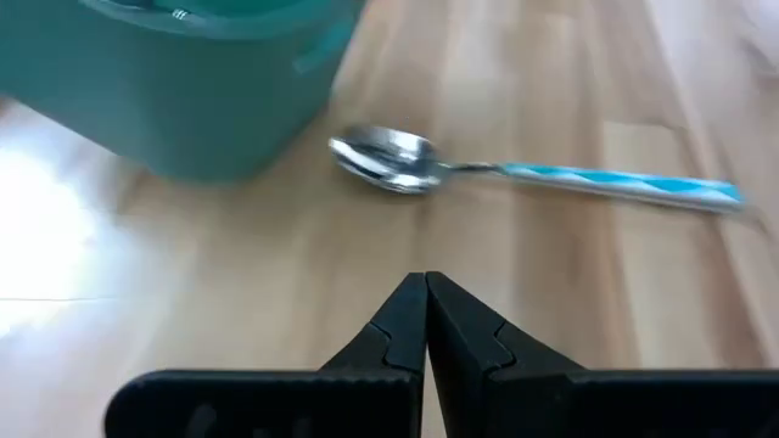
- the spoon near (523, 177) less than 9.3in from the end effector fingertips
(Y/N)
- Y
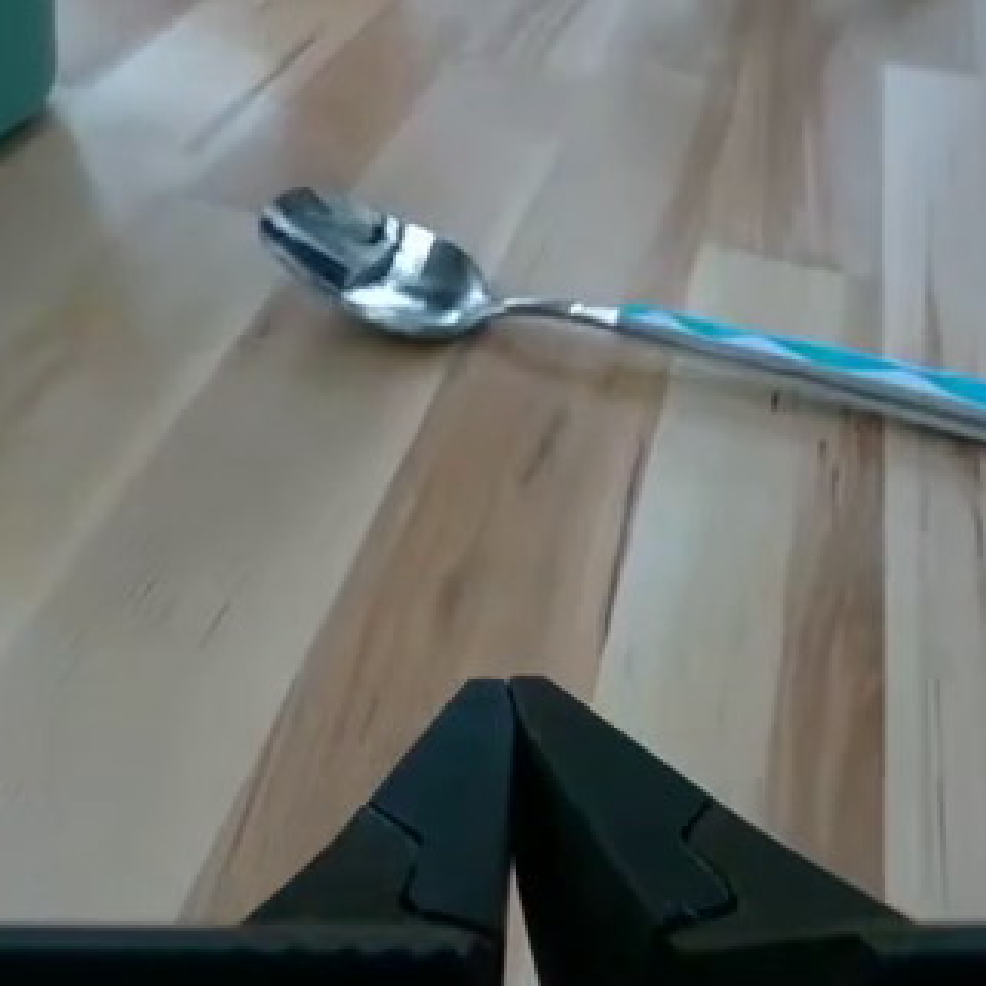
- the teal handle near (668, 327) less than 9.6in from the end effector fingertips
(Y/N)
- Y
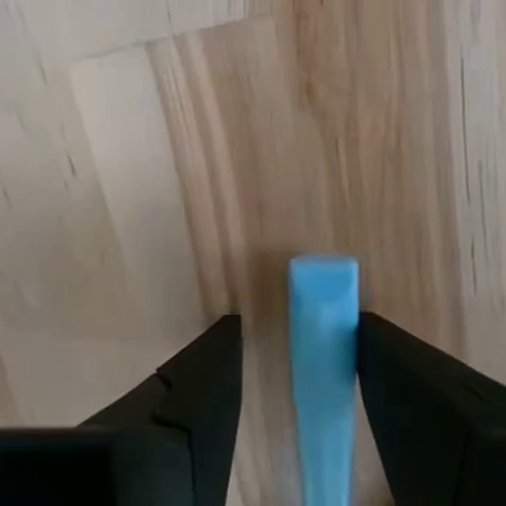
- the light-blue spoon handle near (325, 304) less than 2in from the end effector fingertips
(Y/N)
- Y
